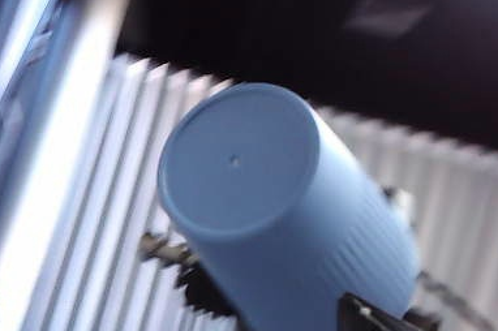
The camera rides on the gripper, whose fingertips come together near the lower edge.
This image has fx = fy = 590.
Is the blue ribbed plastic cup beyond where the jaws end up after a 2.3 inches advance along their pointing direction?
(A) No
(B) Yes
(B)
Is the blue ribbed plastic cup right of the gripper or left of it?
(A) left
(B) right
(B)
